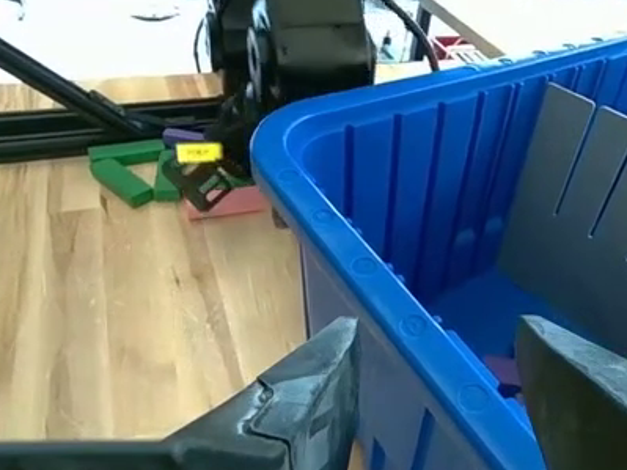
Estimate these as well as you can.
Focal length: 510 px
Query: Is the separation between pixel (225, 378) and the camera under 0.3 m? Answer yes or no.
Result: no
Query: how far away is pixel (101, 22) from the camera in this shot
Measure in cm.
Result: ~280.7 cm
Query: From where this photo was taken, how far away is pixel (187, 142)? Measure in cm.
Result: ~47.9 cm
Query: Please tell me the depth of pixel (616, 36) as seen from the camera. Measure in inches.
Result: ~14.6 in
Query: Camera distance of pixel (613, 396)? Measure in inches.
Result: ~2.4 in
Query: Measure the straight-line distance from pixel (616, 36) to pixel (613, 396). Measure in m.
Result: ~0.408 m
